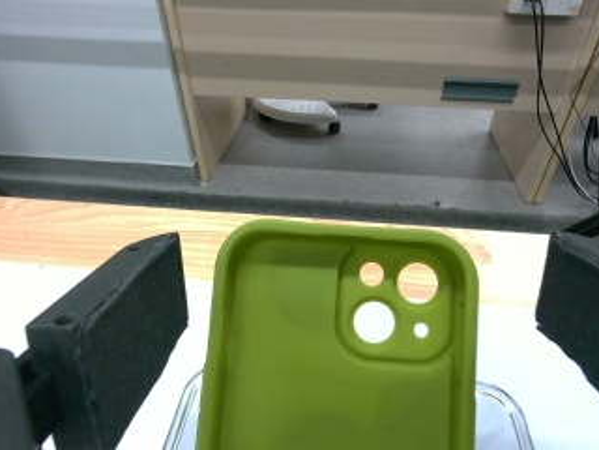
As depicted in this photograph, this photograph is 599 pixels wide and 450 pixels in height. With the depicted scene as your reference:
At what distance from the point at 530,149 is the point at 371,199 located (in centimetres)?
58.1

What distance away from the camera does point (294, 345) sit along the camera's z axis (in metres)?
0.122

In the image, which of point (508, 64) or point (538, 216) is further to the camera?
point (538, 216)

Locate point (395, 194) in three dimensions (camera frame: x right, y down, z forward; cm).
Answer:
(34.8, -11.1, 144.4)

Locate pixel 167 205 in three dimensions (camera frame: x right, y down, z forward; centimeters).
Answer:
(-45.2, -6.8, 143.2)

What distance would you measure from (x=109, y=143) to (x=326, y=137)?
0.859 m

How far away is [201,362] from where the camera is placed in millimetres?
215

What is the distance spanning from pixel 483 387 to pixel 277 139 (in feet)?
5.449

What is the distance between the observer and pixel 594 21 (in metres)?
0.982

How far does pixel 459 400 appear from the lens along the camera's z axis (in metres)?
0.112

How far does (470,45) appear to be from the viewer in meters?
1.077

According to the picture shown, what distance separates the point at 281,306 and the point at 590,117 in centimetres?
146.8

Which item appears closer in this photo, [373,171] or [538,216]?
[538,216]

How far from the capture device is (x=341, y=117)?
6.420 ft

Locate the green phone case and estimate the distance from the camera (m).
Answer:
[336,347], 0.122 m

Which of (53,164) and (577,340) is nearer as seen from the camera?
(577,340)

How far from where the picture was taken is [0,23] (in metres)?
1.236

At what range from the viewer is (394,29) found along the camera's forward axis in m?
1.091
